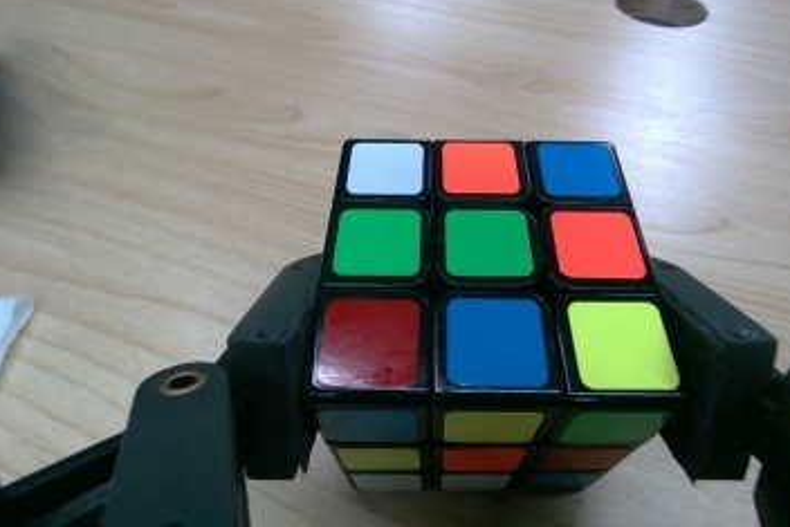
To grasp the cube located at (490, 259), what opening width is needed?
0.050 m.
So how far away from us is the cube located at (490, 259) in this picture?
0.075 m.
